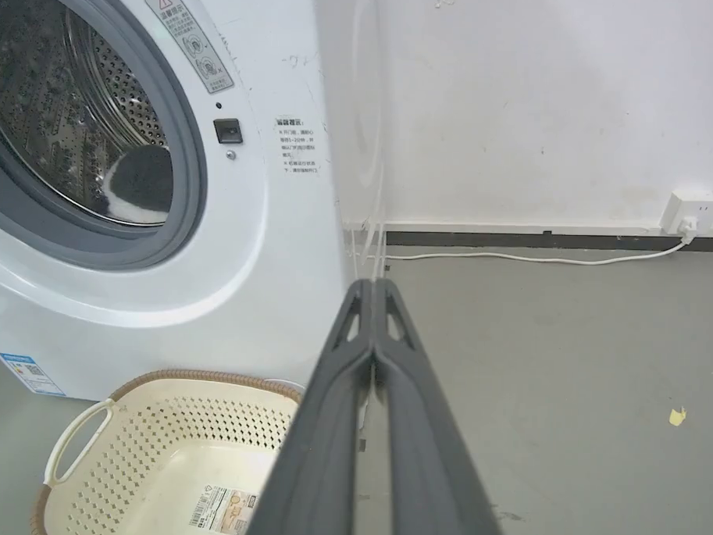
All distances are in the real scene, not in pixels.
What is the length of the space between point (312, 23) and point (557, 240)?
82.6 centimetres

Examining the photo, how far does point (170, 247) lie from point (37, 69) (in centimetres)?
35.8

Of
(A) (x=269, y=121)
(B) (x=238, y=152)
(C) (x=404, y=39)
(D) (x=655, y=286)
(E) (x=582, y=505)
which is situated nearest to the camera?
(A) (x=269, y=121)

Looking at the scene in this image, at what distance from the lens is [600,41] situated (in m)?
0.67

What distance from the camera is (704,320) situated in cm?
72.9

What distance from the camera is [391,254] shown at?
97.9 centimetres

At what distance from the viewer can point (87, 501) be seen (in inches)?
18.46

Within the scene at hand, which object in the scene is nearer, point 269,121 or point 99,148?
point 269,121

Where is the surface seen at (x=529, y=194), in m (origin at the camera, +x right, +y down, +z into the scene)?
(0.393, -0.166, 0.858)

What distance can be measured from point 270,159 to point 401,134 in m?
0.55

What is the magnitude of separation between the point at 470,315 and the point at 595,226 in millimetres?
385

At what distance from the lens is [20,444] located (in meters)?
0.63

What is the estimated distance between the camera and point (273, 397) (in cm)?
51.1

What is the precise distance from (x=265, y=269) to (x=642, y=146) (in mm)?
817

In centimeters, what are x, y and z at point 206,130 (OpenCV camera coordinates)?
(-13.6, -12.4, 34.7)

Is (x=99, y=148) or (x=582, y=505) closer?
(x=582, y=505)

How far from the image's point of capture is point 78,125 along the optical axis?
1.854 ft

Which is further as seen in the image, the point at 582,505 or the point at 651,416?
the point at 651,416

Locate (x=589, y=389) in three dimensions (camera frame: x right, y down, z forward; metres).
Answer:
(0.397, 0.208, 0.640)

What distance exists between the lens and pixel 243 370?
0.53m

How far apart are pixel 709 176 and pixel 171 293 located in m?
1.06

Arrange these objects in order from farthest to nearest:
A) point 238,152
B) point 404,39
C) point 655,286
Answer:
point 655,286, point 404,39, point 238,152

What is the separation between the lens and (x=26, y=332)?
0.56 meters
